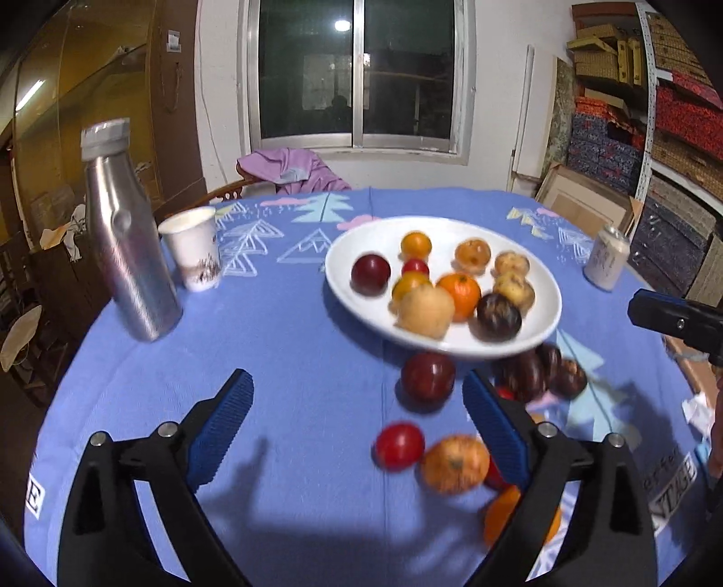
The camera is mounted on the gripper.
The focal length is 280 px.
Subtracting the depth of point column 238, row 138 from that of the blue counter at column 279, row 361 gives -89cm.
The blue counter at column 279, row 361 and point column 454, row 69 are 164cm apart.
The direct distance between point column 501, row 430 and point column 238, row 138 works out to 147cm.
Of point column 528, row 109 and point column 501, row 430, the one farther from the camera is point column 528, row 109.
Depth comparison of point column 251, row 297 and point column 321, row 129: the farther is point column 321, row 129.
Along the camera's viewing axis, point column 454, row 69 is 105cm out.
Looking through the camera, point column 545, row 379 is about 16cm away.
